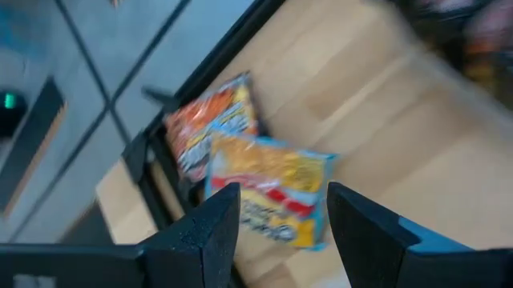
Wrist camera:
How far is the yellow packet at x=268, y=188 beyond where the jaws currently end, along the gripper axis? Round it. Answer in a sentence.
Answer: The forward offset of the yellow packet at x=268, y=188 from the gripper's fingertips along the gripper's pointing direction is 13 cm.
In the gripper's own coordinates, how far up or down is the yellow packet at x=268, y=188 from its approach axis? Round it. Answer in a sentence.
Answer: In the gripper's frame, the vertical correction needed to align with the yellow packet at x=268, y=188 is 7 cm down.
